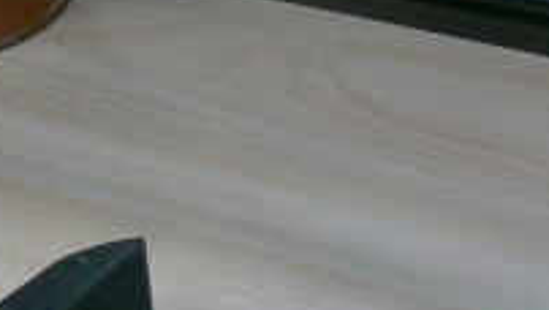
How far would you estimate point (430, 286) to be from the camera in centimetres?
11.6

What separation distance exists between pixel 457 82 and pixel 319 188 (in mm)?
52

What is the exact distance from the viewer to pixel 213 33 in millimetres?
189

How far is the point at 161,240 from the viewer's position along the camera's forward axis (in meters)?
0.14

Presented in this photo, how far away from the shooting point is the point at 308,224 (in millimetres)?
132

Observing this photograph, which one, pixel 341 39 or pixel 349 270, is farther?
pixel 341 39

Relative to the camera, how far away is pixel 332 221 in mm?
132

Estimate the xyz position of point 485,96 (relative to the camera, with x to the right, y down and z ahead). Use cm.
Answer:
(5.6, -1.6, 15.4)

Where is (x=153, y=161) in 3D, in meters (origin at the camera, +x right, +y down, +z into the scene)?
(-0.029, 0.002, 0.154)

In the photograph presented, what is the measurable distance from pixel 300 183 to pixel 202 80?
0.05 m

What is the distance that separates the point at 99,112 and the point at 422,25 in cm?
9.5

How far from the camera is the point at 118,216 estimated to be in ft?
0.47

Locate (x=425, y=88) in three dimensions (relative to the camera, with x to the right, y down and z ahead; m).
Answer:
(0.041, -0.018, 0.159)

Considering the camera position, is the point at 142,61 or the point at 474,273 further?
the point at 142,61

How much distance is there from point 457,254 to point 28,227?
0.315ft

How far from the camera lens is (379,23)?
7.22 inches

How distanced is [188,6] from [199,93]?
0.147 feet

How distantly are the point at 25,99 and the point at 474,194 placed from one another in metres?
0.12

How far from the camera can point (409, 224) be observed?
0.13 metres

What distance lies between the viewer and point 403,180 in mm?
137

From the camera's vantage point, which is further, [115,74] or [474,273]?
[115,74]
